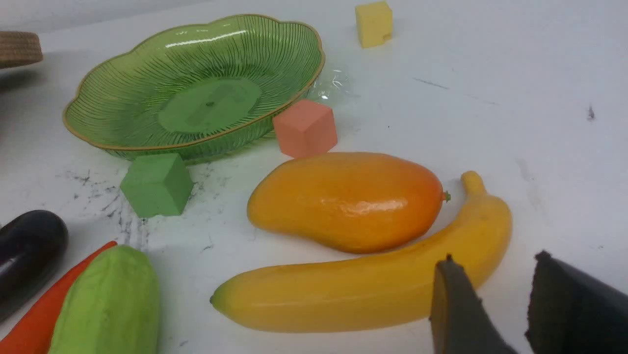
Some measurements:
> Guess how far the mango at (x=356, y=200) is from the lens. Measure in centimeters. Return JSON.
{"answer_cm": 25.6}
> How far should the jaws open to grab the mango at (x=356, y=200) (centimeters)? Return JSON.
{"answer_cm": 6.6}
> which of the pink cube and the banana does the camera see from farther away
Return JSON.
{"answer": "pink cube"}
> longest dimension the mango at (x=356, y=200)
Measure in centimeters. Return JSON.
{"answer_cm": 10.8}
